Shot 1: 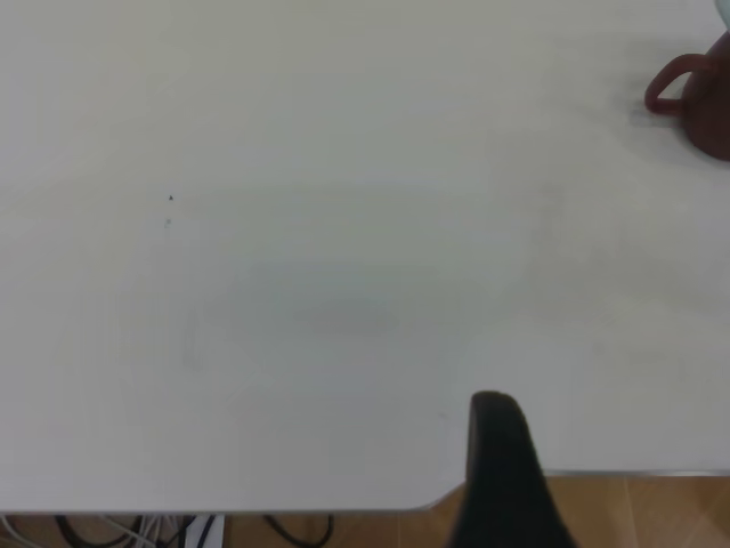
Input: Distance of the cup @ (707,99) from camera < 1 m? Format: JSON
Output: {"estimate": true}
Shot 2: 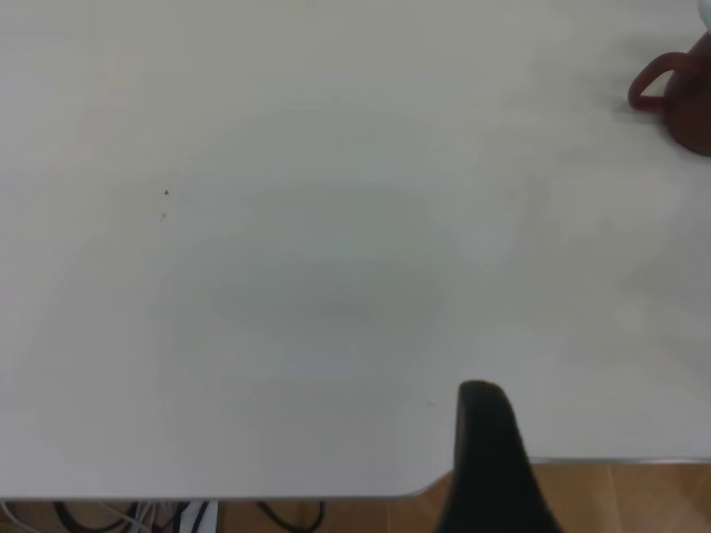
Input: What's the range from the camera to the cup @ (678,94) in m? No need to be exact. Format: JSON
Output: {"estimate_m": 0.55}
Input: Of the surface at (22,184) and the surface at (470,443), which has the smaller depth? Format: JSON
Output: {"estimate": "surface at (470,443)"}
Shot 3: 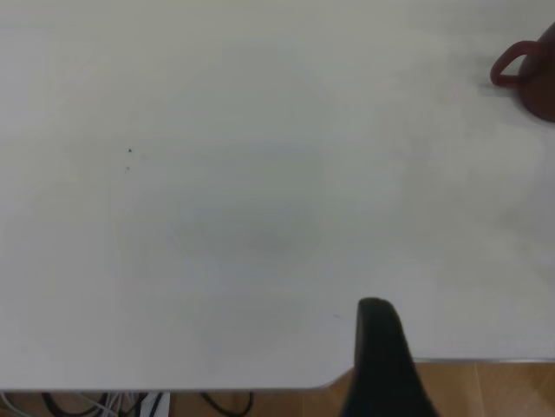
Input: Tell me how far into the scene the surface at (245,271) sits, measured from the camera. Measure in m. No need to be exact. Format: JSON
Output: {"estimate_m": 0.50}
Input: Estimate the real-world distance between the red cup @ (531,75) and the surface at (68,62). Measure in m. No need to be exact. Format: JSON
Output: {"estimate_m": 0.49}
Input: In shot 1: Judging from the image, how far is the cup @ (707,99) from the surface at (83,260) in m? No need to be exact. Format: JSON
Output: {"estimate_m": 0.49}
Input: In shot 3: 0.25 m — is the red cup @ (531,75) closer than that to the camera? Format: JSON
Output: {"estimate": false}
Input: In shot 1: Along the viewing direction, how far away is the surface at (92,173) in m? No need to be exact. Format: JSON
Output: {"estimate_m": 0.56}
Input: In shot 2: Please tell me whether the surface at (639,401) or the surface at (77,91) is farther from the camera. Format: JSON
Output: {"estimate": "surface at (77,91)"}
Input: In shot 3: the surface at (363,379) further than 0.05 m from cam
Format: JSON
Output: {"estimate": true}
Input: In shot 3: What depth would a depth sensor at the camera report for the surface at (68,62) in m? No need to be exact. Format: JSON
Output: {"estimate_m": 0.59}
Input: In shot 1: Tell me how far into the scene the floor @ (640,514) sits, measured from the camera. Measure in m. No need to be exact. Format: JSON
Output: {"estimate_m": 1.50}
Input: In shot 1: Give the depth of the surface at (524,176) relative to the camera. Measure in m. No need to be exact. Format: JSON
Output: {"estimate_m": 0.56}
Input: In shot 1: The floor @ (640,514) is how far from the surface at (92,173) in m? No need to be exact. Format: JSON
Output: {"estimate_m": 1.36}
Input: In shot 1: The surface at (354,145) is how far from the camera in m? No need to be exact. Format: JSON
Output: {"estimate_m": 0.57}
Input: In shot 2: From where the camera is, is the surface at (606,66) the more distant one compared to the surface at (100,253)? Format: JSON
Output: {"estimate": true}
